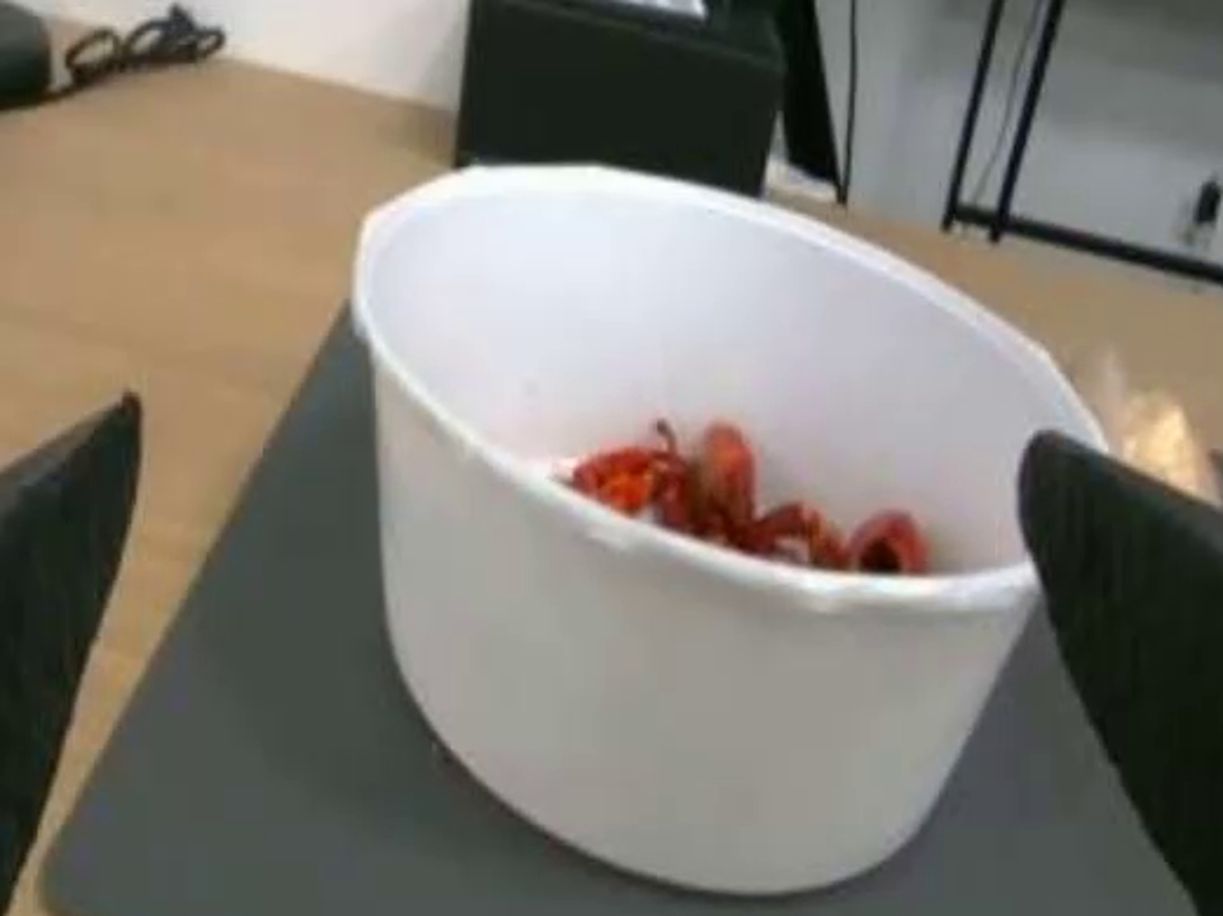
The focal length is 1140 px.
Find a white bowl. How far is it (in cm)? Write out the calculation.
Location: (712, 717)
Edge pixels: (373, 404), (1004, 660)
Apparent size = sqrt((1004 - 373)**2 + (660 - 404)**2) = 681 px
Actual size ~ 17.6 cm
Depth = focal length * actual size / apparent size = 1140 * 17.6 / 681 = 29.5 cm
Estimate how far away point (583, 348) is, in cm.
45.0
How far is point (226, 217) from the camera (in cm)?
63.6
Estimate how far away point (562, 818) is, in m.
0.319
